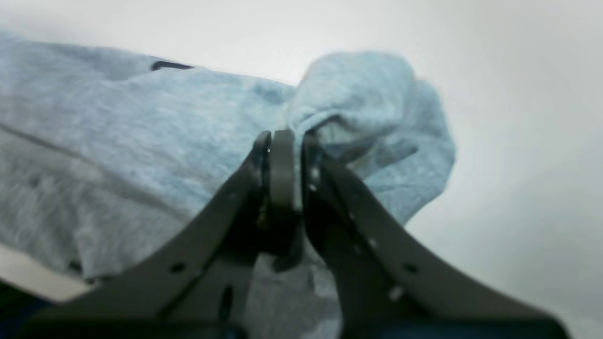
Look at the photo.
- Is the spot at (382, 31) farther from the camera than the spot at (149, 164), or is it the other way around?
- the spot at (382, 31)
- Estimate the distance from the camera to the spot at (9, 206). Roughly is fine.
- 181 mm
- I'd like the distance from the camera to the spot at (471, 59). Roughly is fine.
- 223 mm
- please estimate depth for the spot at (69, 195)
Roughly is fine.
- 180 mm
- Using depth, how far is the spot at (9, 206) from the spot at (531, 151)? Roughly is fine.
- 378 mm
- the depth at the spot at (531, 151)? Roughly is fine.
- 228 mm
- Camera distance of the spot at (581, 336)? Roughly is fine.
- 237 mm
